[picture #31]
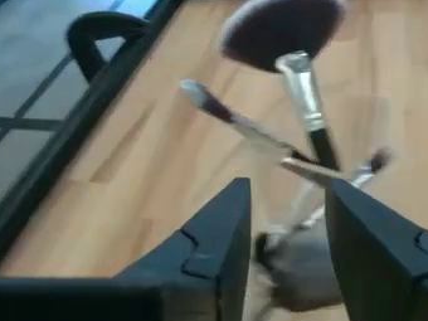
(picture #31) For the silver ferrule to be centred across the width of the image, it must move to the left.
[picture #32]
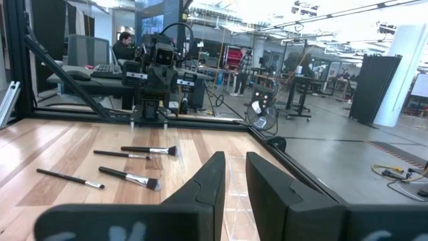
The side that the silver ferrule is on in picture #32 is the left.
